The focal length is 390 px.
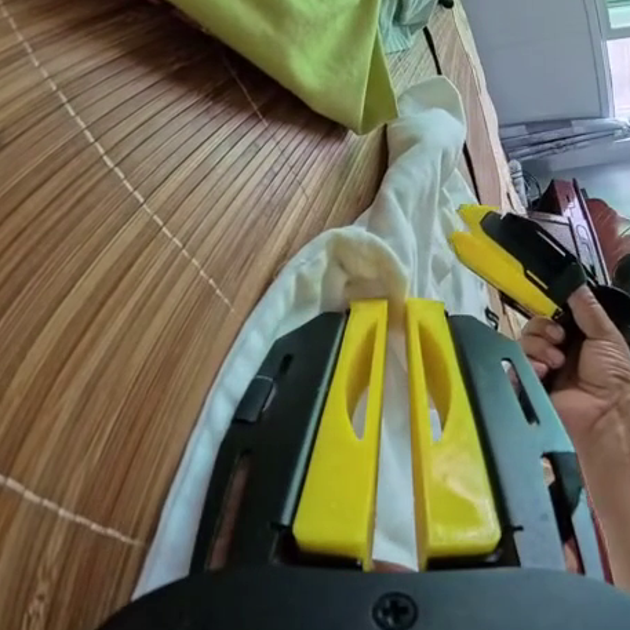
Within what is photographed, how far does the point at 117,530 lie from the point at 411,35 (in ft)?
1.710

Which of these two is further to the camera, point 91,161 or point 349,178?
point 349,178

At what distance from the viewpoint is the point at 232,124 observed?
0.475 feet

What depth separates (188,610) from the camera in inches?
1.93

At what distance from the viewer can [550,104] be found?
1.918 metres

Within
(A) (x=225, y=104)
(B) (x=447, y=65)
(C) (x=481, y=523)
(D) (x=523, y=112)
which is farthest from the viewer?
(D) (x=523, y=112)

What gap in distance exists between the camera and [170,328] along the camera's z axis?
0.112 m

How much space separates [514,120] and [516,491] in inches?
106.27

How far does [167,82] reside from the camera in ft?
0.386

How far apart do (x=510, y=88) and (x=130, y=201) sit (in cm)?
258.6

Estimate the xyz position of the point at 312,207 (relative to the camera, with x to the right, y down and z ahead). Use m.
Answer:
(-0.002, -0.052, 0.187)

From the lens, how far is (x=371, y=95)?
0.220 meters

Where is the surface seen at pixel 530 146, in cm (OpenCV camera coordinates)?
(135.0, -110.5, 211.2)

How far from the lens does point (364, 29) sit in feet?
0.607

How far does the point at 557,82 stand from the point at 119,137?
2.624m

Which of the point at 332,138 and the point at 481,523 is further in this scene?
the point at 332,138

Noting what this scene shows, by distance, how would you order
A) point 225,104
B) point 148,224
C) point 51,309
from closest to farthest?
point 51,309
point 148,224
point 225,104

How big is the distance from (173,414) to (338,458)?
0.055 metres

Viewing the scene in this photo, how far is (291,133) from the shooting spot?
0.179m

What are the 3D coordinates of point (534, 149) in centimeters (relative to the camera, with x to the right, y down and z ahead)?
(137.3, -108.5, 210.1)

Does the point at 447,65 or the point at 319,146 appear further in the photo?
the point at 447,65

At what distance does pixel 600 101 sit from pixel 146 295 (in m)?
2.784

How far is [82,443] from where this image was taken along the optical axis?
84mm
